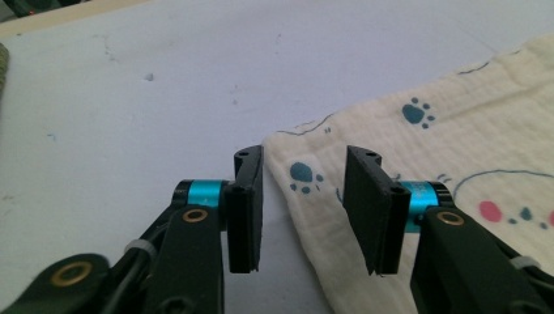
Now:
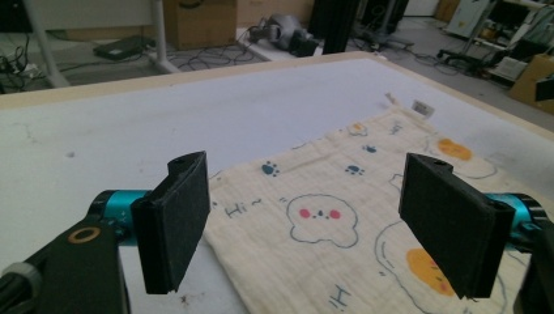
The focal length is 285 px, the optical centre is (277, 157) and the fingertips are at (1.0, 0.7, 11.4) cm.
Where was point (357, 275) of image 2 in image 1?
out of view
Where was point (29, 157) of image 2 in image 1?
[106, 81]
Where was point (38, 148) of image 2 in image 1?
[115, 68]
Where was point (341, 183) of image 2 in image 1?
out of view
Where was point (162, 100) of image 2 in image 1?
out of view
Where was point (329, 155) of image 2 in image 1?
[538, 86]
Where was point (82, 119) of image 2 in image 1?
[165, 27]
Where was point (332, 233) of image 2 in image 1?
out of view
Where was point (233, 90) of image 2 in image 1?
out of view
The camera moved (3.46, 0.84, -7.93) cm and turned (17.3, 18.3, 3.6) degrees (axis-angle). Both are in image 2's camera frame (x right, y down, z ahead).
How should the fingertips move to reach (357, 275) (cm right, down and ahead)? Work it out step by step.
Match in image 1: out of view, so can't triangulate
Estimated depth ≈ 17.7 cm
Right of the camera = (x - centre x) × depth / focal length = (357 - 277) × 17.7 / 285 = 5.0 cm
Down from the camera = (y - centre y) × depth / focal length = (275 - 157) × 17.7 / 285 = 7.3 cm
From the fingertips = (right, down, depth) - fingertips = (5.0, 7.3, 17.7) - (1.0, 0.7, 11.4) = (4.0, 6.6, 6.3) cm
Is that point where the fingertips would close? no
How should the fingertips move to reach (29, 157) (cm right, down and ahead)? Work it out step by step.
Match in image 1: (106, 81)
Lens distortion: small
Corrected for the turn = (106, 81) rotated by (-17.3, -18.3, -3.6) degrees = (-47, 177)
Disparity in x = -47 - 29 = -76 px
Pixels from centre = -47 - 277 = -324 px
Depth = (focal length × move right - pixels from centre × move ahead) / disparity = (285 × 3.46 - (-324) × (-7.93)) / (-76) = (986.1 - 2569.32) / (-76) = -1583.22 / (-76) = 20.8 cm
Right of the camera ≈ -18.3 cm
Down from the camera ≈ 0.0 cm
From the fingertips = (right, down, depth) - fingertips = (-18.3, 0.0, 20.8) - (1.0, 0.7, 11.4) = (-19.3, -0.7, 9.4) cm
Is that point where the fingertips would close? no
